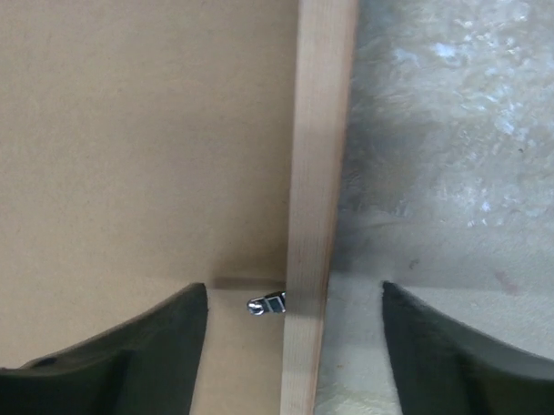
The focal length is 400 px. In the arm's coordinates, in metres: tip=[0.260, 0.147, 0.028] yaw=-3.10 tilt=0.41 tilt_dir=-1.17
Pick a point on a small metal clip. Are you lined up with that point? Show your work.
Small metal clip: pixel (269, 304)
Spot straight below the gripper: (295, 293)
Gap right in the picture: about -0.010 m
Gap up in the picture: about -0.008 m
Picture right, in the arm's axes = (cos(yaw), sin(yaw)) = (cos(-3.10), sin(-3.10)) = (-0.999, -0.042)
Picture up, in the arm's axes = (-sin(yaw), cos(yaw)) = (0.042, -0.999)
Move = gap right * picture right + gap up * picture up = -0.010 * (-0.999, -0.042) + (-0.008) * (0.042, -0.999) = (0.010, 0.008) m
New position = tip + move = (0.260, 0.147) + (0.010, 0.008) = (0.270, 0.155) m
Distance to move = sqrt(0.010^2 + 0.008^2) = 0.013 m
Lined up (within 0.02 m)? 0.013 < 0.02, so yes
